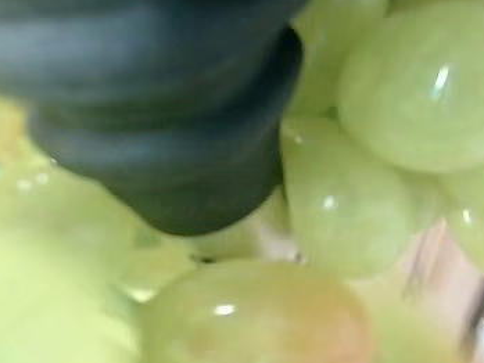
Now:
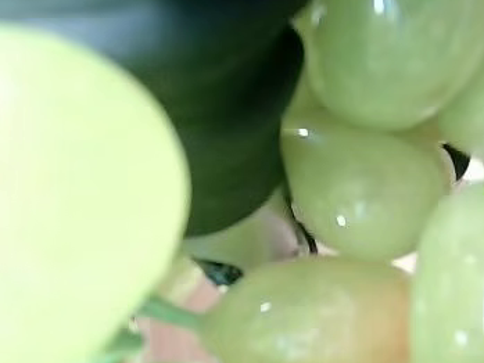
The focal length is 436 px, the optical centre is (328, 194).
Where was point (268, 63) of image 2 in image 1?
on the gripper
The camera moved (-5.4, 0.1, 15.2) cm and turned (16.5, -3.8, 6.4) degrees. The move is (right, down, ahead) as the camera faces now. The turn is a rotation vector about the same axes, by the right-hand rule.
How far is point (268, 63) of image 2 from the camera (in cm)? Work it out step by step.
Match in image 1: it moves with the camera, so can't triangulate
Depth by eye ≈ 6.4 cm
